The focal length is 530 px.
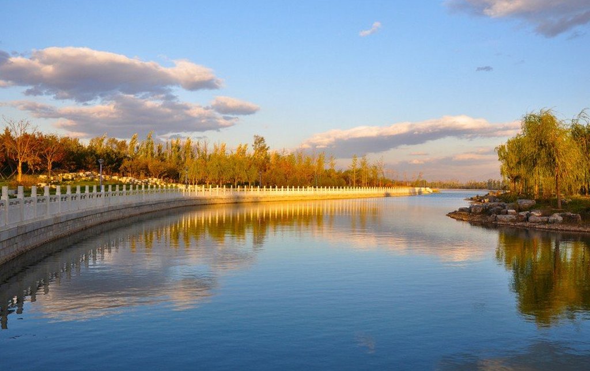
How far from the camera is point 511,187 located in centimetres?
5772

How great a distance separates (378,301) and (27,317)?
661 cm

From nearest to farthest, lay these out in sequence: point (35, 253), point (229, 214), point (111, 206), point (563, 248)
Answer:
point (35, 253)
point (563, 248)
point (111, 206)
point (229, 214)

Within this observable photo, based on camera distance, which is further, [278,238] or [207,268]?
[278,238]

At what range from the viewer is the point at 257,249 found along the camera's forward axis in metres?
19.0

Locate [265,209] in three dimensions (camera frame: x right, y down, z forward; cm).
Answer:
(-274, 218, 4938)

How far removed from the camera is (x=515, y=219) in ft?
104

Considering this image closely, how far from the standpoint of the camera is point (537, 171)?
33688 millimetres

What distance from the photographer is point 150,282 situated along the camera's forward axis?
41.2 ft

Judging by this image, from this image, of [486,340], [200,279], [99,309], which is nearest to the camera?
[486,340]

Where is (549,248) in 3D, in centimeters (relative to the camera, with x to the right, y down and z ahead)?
(953, 238, 2002)

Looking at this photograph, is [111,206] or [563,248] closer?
[563,248]

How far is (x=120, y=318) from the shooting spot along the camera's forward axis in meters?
9.27

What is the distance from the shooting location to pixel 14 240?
607 inches

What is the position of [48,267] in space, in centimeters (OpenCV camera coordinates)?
(-667, 223, 1443)

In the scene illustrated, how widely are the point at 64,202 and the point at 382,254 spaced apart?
12962mm

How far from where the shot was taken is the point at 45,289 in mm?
11750

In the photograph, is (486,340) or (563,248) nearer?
(486,340)

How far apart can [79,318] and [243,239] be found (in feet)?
43.3

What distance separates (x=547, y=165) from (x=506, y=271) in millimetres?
21135

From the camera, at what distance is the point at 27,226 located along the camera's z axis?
16625 mm

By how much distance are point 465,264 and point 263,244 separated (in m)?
7.77

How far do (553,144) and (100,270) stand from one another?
2853 centimetres
